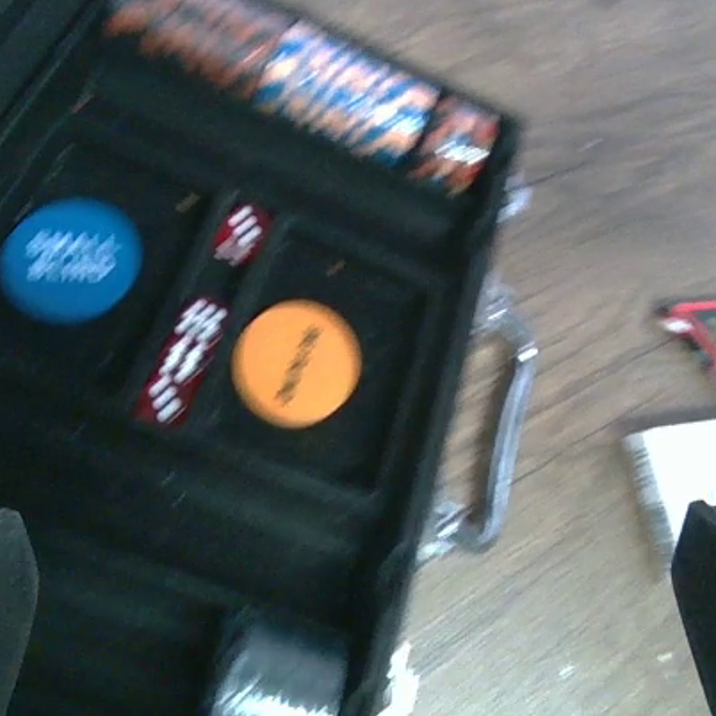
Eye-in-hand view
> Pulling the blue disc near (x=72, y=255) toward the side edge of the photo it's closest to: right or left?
Left
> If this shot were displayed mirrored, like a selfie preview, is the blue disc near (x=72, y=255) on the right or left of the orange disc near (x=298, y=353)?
Right
